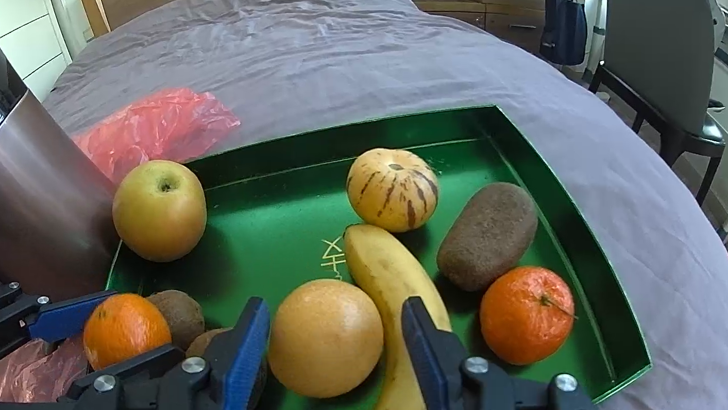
Assuming the lens faces north, is the apple west or east of the banana? west
To crop this photo so the striped melon is cut out but the apple stays in, which side should be trimmed: left or right? right
